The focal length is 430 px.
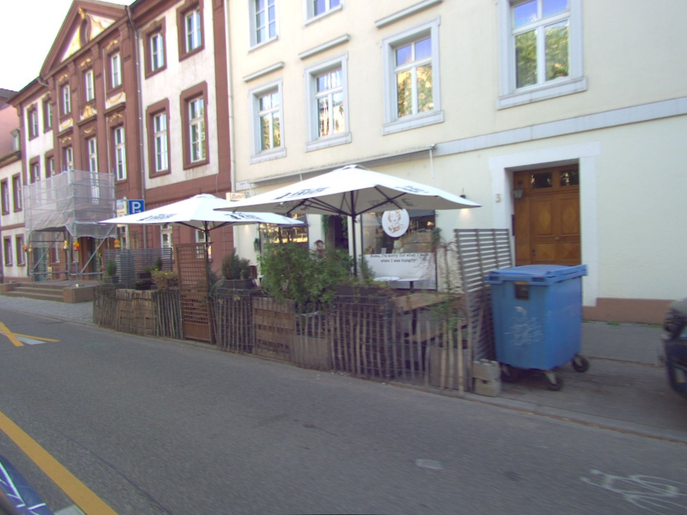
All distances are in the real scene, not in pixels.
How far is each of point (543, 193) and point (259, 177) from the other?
803cm

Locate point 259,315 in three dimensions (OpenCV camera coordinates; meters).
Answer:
(-1.34, 0.90, 6.82)

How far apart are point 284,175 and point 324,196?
6.46 m

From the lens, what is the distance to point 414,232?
10.4 metres

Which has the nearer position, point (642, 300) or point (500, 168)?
point (642, 300)

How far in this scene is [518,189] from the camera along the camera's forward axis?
9.16m

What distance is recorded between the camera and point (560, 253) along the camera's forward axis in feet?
28.8

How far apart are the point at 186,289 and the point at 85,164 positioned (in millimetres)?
15781

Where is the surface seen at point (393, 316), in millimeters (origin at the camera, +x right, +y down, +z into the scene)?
(608, 699, 5239)

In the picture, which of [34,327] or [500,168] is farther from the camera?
[34,327]

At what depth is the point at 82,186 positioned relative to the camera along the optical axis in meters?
17.1

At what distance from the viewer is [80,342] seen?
8714 millimetres

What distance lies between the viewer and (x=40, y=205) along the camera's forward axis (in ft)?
62.0

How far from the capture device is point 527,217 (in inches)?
358

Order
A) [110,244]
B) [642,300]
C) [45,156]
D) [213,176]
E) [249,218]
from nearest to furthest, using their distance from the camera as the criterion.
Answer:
1. [642,300]
2. [249,218]
3. [213,176]
4. [110,244]
5. [45,156]

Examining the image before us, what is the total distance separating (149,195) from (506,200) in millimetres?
13918

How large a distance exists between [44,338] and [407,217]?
8.54m

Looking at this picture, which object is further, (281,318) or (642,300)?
(642,300)

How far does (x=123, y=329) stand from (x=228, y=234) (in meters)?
5.24

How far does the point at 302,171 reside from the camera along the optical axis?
12.1 meters

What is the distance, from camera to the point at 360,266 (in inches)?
216

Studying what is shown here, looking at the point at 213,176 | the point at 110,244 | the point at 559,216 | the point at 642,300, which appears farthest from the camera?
the point at 110,244

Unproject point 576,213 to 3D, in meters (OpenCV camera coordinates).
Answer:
(4.66, -0.85, 8.55)
